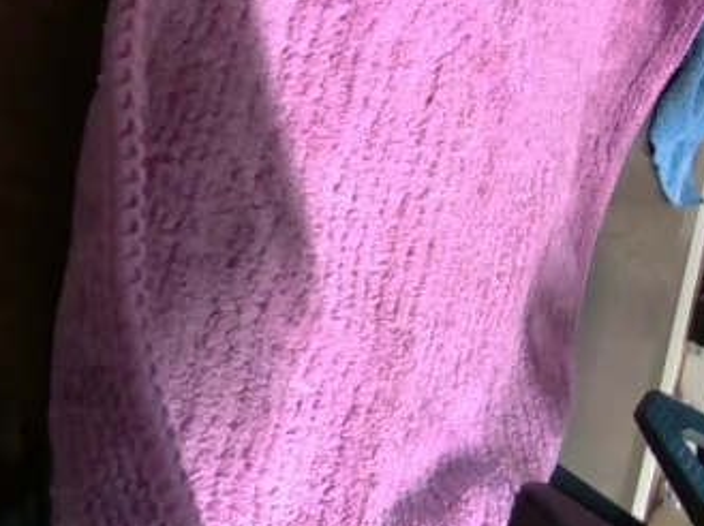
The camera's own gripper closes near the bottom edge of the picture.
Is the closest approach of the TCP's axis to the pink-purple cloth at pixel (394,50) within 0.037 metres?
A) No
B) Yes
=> A
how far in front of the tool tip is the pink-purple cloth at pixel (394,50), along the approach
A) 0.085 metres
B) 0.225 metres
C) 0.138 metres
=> A
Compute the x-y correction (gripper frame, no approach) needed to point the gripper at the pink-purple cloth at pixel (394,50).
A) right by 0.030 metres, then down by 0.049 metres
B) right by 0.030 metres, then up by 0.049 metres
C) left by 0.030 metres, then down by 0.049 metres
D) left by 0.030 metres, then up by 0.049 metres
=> B
